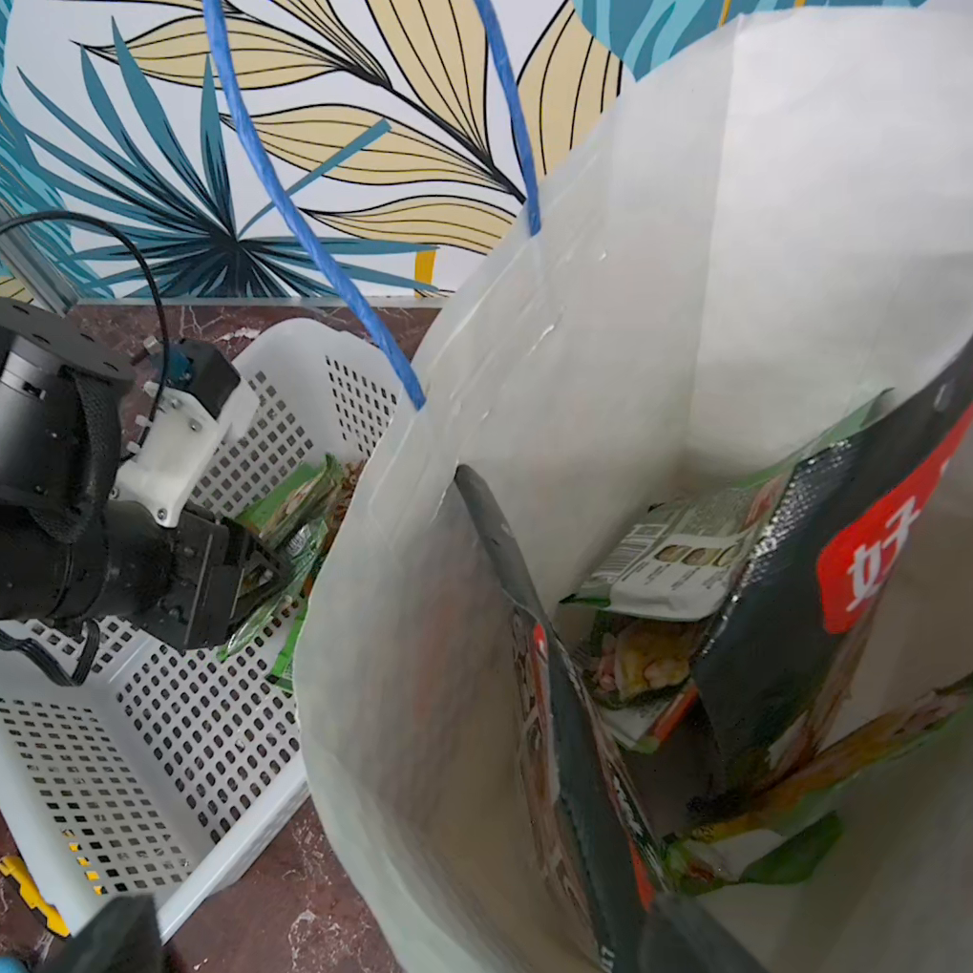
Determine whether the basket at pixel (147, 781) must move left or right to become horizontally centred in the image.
right

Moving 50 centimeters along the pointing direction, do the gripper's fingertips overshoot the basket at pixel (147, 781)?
yes

